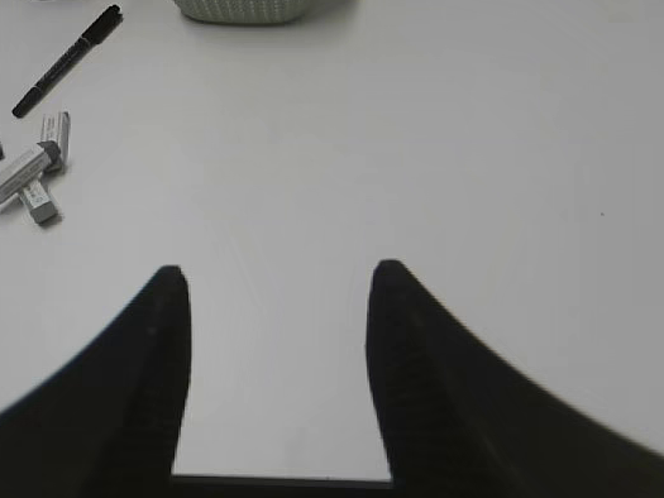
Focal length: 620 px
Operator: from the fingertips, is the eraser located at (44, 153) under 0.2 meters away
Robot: No
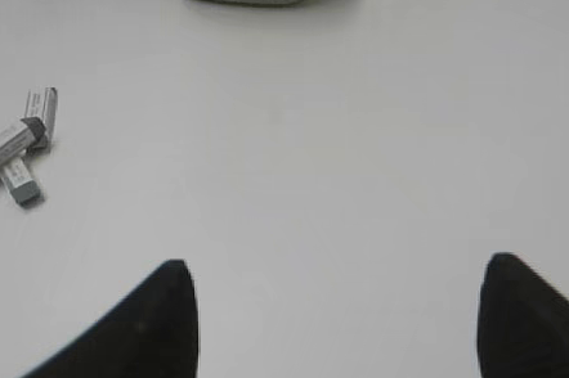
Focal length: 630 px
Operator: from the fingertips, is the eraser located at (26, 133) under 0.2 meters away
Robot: No
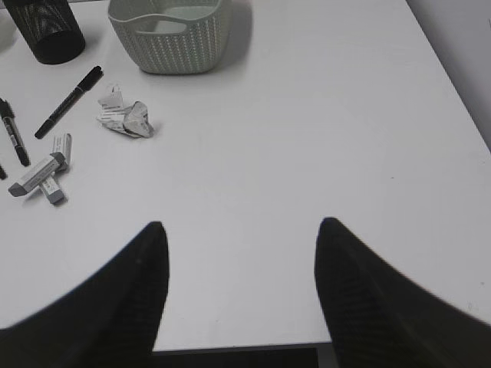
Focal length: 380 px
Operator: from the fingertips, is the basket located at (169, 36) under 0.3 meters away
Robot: No
